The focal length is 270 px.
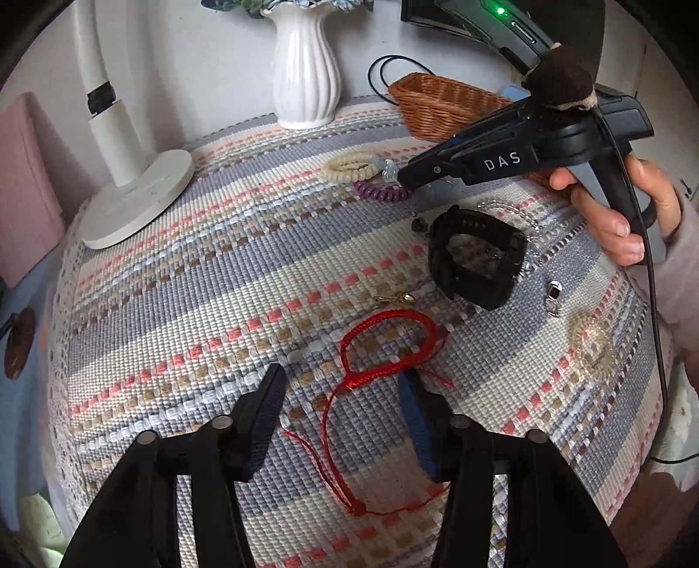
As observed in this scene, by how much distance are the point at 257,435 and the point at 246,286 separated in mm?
103

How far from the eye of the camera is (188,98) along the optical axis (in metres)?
0.245

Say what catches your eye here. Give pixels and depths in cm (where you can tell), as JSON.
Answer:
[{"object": "clear coil tie", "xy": [590, 345]}, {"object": "silver chain", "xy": [520, 214]}, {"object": "red cord bracelet", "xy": [385, 350]}, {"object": "silver clasp", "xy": [554, 299], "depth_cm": 15.5}, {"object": "black watch", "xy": [476, 258], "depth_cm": 17.6}, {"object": "cream tie", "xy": [350, 168]}]

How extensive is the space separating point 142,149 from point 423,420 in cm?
37.5

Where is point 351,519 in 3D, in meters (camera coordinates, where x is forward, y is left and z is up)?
(0.093, -0.004, -0.101)

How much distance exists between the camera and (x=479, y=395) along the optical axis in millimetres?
125

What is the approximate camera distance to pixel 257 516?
9.2 cm

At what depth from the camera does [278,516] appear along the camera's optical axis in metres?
0.093

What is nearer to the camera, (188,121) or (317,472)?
(317,472)

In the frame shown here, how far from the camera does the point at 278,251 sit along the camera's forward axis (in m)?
0.177

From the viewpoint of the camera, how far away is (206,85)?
245 mm

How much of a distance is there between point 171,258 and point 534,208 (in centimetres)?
33.7

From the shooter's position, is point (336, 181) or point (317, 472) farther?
point (336, 181)

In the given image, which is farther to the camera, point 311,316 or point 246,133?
point 246,133

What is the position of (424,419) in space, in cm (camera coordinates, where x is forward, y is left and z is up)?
(7.9, -2.7, -4.0)

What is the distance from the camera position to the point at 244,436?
7.4 centimetres

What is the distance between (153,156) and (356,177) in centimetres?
27.0

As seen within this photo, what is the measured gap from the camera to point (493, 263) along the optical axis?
174 mm
